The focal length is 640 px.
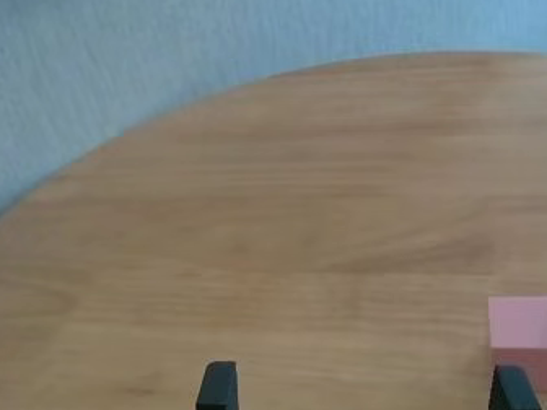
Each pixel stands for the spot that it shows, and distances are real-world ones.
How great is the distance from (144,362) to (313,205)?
0.498ft

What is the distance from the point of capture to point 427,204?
0.402m

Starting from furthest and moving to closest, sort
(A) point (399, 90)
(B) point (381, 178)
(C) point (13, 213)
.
(A) point (399, 90)
(C) point (13, 213)
(B) point (381, 178)

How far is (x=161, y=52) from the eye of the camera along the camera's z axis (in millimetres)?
575

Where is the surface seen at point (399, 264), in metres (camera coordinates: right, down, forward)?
(0.072, 0.034, 0.360)

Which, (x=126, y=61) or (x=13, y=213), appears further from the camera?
(x=126, y=61)

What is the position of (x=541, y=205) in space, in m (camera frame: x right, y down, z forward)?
(0.164, 0.000, 0.379)

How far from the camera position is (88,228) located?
452 mm

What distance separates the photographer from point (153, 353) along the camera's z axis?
34.0cm

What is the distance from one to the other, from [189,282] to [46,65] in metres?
0.228

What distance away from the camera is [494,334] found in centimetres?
26.7

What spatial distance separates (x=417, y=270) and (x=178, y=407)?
14.7cm

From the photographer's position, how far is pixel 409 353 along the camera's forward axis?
306mm

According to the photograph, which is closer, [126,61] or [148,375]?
[148,375]

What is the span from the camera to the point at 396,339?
315mm

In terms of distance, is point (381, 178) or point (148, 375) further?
point (381, 178)

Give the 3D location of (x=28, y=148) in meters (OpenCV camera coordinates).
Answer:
(-0.188, -0.043, 0.508)

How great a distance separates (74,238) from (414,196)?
0.231 m

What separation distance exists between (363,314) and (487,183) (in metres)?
0.139

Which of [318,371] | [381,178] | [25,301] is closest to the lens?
[318,371]

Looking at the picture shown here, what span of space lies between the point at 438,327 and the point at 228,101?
0.326m

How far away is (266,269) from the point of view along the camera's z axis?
37.9cm

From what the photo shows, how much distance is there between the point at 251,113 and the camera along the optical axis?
550 millimetres
